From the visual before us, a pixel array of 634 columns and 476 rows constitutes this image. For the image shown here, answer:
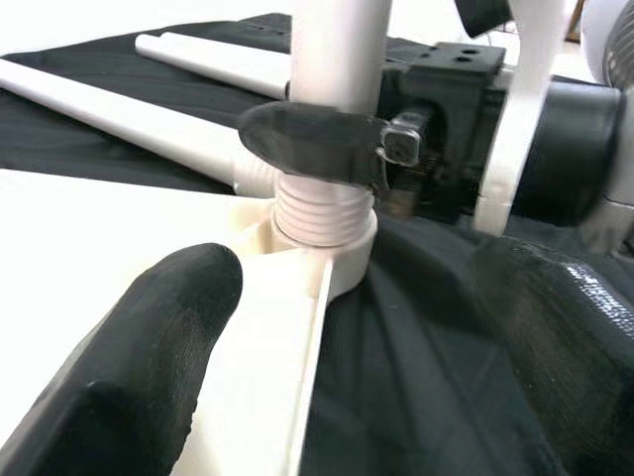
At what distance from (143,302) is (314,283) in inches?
4.98

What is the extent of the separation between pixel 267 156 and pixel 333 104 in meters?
0.036

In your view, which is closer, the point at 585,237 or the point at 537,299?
the point at 537,299

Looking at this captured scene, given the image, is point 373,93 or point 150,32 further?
point 150,32

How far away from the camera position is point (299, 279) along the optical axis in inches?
7.60

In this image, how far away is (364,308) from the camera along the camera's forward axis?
225 millimetres

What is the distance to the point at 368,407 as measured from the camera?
0.589ft

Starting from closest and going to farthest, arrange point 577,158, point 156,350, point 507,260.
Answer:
point 156,350
point 507,260
point 577,158

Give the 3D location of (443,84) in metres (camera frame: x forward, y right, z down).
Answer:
(0.130, 0.039, -0.050)

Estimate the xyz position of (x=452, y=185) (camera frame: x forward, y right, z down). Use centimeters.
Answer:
(14.0, 4.5, -1.8)

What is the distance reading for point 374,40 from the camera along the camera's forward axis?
0.465ft

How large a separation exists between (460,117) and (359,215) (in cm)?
7.0

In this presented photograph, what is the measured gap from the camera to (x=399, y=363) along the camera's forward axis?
0.652ft

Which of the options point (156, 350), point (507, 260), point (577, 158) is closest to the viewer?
point (156, 350)

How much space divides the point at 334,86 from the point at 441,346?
139 millimetres

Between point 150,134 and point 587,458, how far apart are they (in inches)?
11.96

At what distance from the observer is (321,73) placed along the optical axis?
5.85 inches

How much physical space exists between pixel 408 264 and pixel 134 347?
21.2 cm

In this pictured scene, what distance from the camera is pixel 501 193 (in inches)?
4.94

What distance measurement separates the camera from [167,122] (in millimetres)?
287

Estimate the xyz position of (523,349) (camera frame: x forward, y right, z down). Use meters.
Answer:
(0.078, 0.039, 0.021)

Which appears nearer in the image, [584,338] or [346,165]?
[584,338]

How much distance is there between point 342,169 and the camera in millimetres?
153
